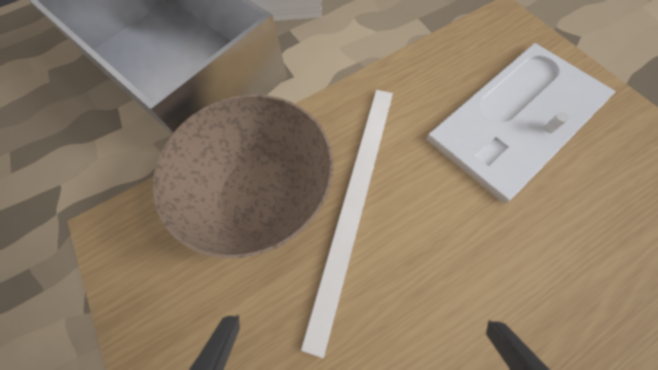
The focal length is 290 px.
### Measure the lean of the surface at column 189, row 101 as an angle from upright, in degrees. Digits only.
0

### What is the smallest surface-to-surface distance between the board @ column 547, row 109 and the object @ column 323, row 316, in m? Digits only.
0.038

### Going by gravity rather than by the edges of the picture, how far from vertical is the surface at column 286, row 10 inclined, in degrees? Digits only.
0

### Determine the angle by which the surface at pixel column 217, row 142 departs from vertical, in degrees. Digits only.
31

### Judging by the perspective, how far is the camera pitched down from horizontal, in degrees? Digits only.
67

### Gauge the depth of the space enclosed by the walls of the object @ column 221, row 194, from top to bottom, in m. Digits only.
0.047

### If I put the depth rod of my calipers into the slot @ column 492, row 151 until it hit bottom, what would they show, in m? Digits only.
0.004

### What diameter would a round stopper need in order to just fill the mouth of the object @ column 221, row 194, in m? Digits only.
0.117

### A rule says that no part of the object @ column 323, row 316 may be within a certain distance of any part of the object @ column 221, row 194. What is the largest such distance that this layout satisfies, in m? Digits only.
0.026

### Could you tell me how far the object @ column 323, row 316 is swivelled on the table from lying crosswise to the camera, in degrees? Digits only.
74

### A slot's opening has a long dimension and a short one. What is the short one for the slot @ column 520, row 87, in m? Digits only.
0.031

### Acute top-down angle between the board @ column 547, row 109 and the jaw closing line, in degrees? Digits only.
42

